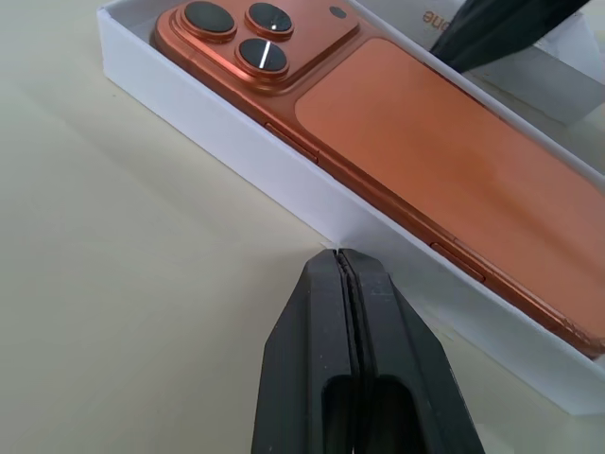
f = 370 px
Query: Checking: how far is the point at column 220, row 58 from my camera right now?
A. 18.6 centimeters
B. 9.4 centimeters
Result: B. 9.4 centimeters
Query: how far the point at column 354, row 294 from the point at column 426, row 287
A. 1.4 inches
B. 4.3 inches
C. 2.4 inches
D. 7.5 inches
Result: A. 1.4 inches
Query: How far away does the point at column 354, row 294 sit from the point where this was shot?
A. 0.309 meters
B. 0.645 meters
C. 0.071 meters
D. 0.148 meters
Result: C. 0.071 meters
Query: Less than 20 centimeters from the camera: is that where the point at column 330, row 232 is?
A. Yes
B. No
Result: A. Yes
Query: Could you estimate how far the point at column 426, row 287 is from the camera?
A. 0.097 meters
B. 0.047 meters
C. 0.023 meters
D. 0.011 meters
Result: A. 0.097 meters
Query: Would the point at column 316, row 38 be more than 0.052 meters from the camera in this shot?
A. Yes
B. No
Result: A. Yes
